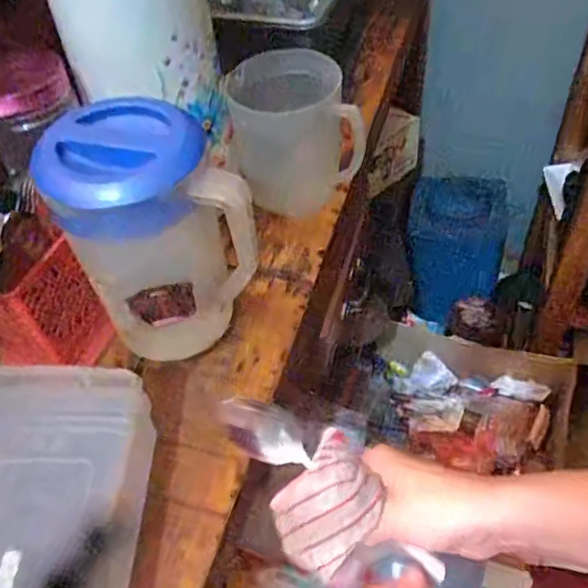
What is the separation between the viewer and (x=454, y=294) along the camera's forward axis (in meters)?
1.576

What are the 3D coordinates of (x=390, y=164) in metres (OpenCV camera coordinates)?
(0.224, -0.301, 1.361)

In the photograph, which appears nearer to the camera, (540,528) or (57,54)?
(540,528)

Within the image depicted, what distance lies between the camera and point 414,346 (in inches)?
52.14

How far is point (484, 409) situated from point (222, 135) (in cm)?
89.0

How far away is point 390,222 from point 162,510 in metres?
1.100

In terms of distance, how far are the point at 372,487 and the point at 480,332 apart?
1.314 meters

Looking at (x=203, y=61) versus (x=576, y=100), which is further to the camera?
(x=576, y=100)

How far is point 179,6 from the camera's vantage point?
532mm

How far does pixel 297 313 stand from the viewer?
2.060ft

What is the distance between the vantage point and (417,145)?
1.331 m

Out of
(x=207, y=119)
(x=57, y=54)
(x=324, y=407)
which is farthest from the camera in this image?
(x=324, y=407)

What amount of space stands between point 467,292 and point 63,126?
1.300 m

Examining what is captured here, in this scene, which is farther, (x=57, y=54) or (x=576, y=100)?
(x=576, y=100)

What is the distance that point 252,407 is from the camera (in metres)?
0.364

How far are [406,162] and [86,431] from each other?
1.040 m

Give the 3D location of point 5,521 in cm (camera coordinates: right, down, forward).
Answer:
(-23.4, 18.5, 47.4)

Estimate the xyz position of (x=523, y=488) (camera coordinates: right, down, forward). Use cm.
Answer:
(12.9, 10.9, 32.8)

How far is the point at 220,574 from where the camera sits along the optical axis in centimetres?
77.0

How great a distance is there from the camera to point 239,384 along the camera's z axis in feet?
1.854

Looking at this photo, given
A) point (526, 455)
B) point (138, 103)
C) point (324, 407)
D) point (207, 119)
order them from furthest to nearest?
point (526, 455), point (324, 407), point (207, 119), point (138, 103)

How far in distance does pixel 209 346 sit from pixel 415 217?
1.000 meters

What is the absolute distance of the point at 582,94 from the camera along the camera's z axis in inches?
49.63
